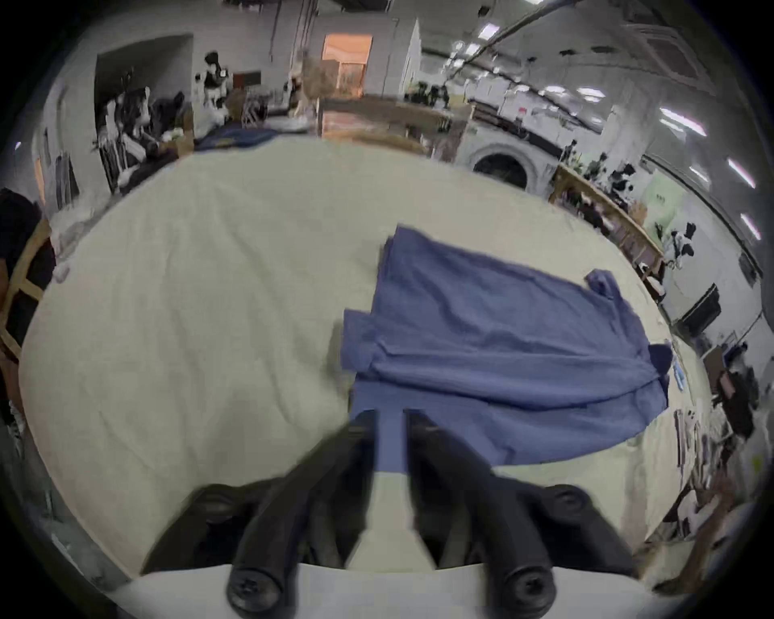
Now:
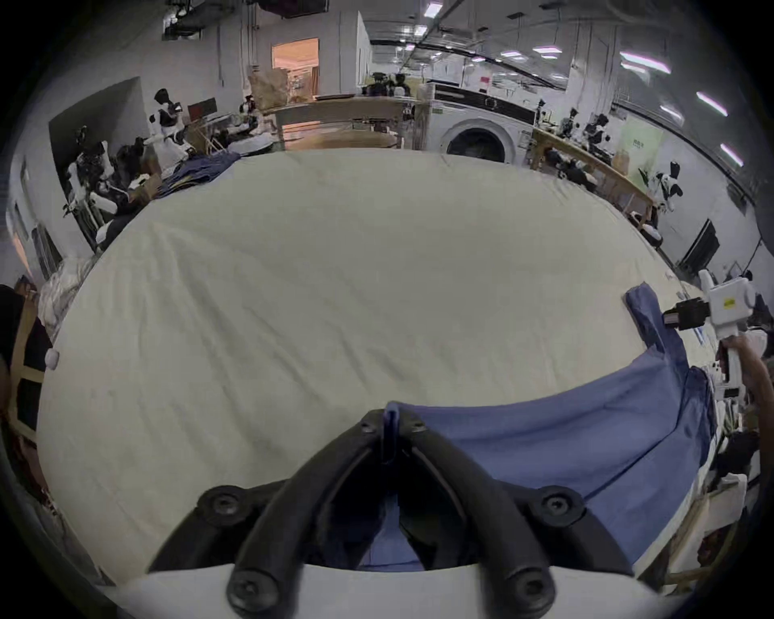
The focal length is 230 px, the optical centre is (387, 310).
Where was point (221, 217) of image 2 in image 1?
[257, 181]
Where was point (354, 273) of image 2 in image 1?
[371, 249]
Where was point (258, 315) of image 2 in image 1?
[282, 264]
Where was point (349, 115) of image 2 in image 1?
[387, 117]
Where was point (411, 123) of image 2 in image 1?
[445, 137]
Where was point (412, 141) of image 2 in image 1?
[442, 153]
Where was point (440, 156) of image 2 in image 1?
[464, 171]
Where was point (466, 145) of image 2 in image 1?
[492, 167]
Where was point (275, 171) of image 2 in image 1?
[311, 153]
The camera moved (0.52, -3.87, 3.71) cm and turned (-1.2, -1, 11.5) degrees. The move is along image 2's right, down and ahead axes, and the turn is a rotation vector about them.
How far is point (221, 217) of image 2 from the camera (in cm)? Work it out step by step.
Match in image 1: (257, 181)
Lens distortion: too large to triangulate
Estimated depth: about 32.6 cm
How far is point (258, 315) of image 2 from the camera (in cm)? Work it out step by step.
Match in image 1: (282, 264)
Lens distortion: too large to triangulate
Estimated depth: about 21.0 cm
